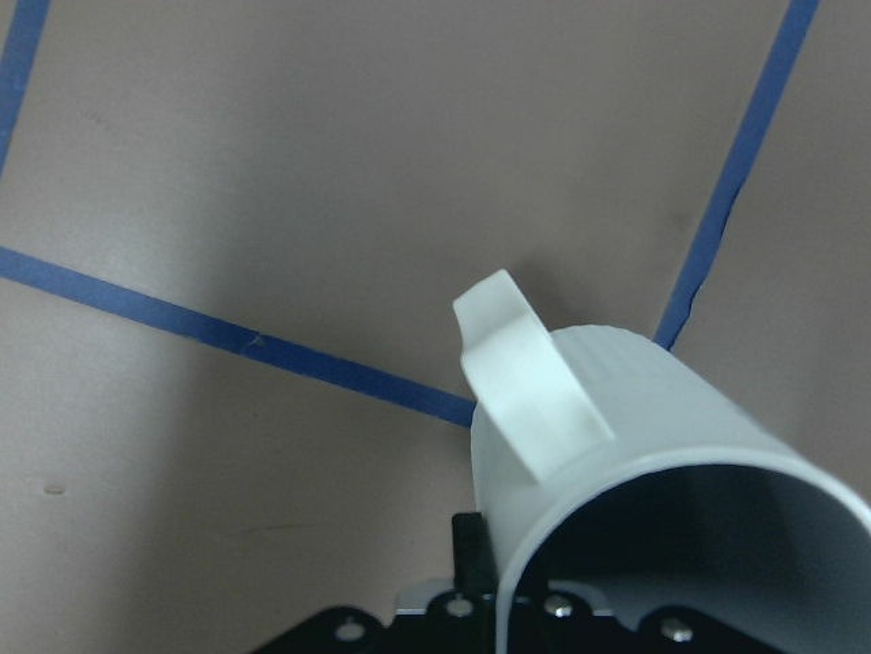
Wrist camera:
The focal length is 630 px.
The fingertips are 7.4 cm off the table.
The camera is 22.3 cm above the table.
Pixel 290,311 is 0.0 cm above the table.
